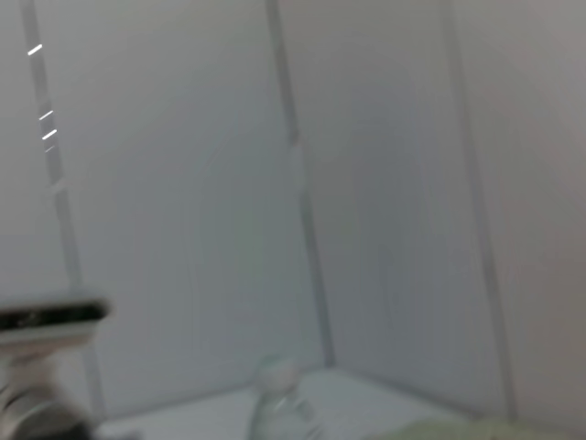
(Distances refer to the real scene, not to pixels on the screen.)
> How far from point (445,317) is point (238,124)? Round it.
~48 centimeters
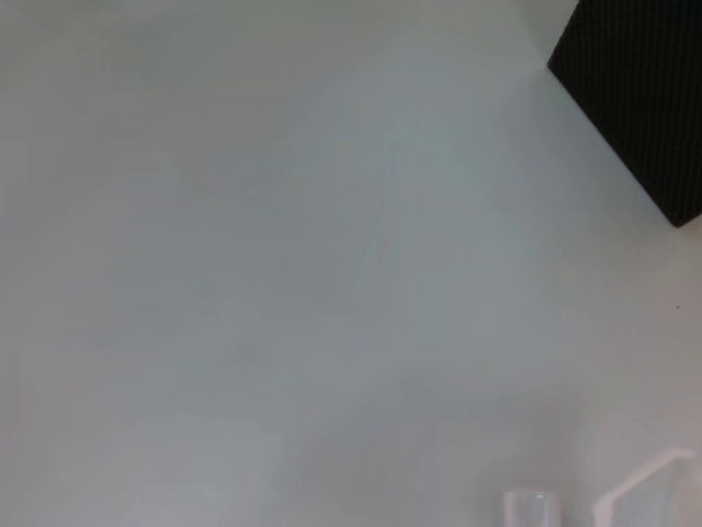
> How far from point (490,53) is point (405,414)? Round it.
~13 centimeters
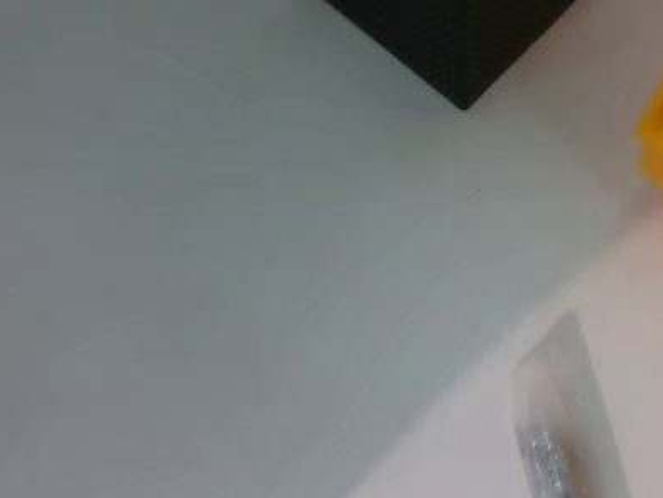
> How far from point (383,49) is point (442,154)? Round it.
~4 centimeters
